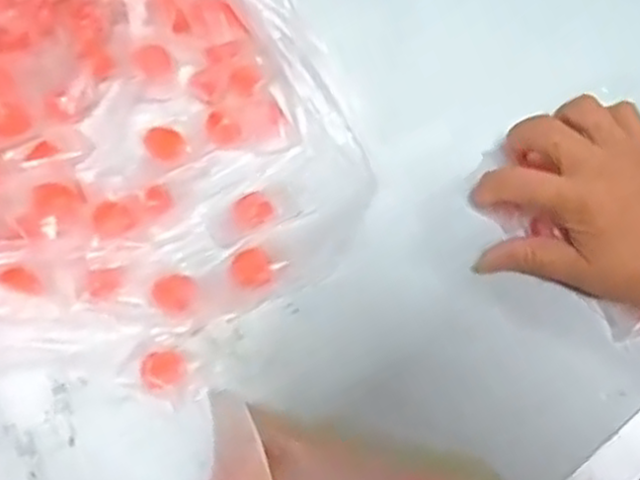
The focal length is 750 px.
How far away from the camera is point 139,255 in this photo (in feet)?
1.38

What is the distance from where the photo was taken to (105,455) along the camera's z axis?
0.40 meters

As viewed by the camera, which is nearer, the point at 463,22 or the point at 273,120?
the point at 273,120

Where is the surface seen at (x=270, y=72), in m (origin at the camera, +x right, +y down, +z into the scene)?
(-0.029, -0.105, 0.484)

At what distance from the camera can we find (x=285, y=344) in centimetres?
41.3

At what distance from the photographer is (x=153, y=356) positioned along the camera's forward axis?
15.54 inches

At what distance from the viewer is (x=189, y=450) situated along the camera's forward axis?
0.40m

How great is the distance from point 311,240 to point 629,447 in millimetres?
208

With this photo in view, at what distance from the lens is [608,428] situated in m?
0.37

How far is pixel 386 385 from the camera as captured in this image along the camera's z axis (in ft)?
1.33

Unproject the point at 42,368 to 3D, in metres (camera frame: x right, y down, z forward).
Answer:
(-0.140, 0.067, 0.420)

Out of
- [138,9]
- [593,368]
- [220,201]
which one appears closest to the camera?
[593,368]

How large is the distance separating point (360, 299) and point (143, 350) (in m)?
0.11

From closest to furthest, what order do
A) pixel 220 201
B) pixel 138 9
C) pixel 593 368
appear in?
pixel 593 368, pixel 220 201, pixel 138 9

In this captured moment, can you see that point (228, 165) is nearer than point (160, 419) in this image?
No

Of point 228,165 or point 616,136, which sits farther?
point 228,165

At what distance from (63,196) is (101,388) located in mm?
105

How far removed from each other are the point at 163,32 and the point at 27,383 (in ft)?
0.73

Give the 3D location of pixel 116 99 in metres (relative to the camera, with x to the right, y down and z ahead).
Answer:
(-0.121, -0.085, 0.489)

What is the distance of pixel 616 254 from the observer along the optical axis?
37.1 centimetres

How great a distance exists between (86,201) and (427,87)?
0.811 ft

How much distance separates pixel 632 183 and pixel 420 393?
0.526 ft

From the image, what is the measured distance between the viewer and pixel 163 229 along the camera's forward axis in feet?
1.47
